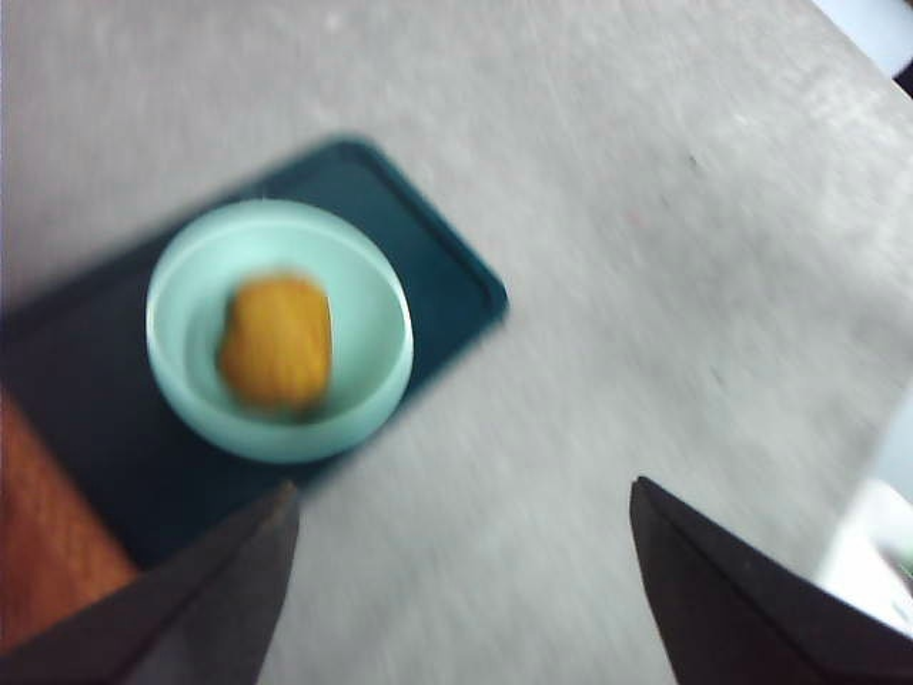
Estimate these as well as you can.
Question: In the photo, does the brownish-yellow fruit appear to the left of the hand?
Answer: yes

Question: How far does the TCP still need to travel forward to reach the level of the brownish-yellow fruit? In metres, please. Just the number.
Answer: 0.190

